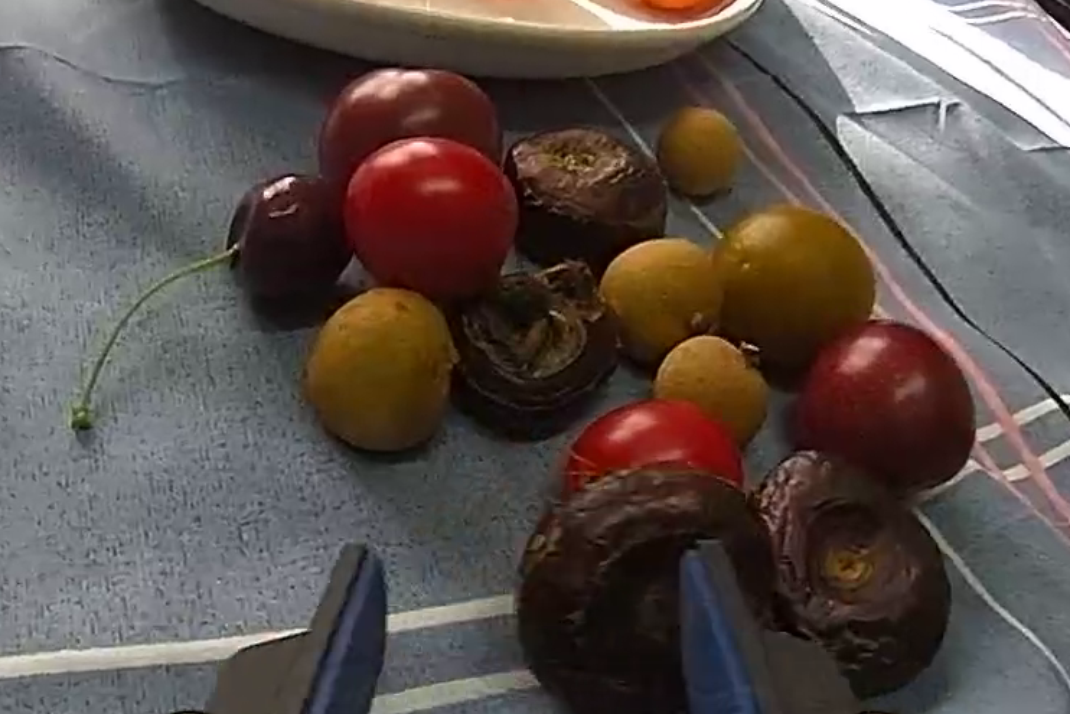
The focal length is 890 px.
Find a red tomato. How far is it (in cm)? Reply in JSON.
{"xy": [430, 209], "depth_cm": 15.8}
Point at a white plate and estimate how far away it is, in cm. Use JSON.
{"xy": [413, 7], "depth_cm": 21.2}
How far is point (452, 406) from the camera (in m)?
0.174
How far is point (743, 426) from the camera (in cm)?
17.1
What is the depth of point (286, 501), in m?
0.150
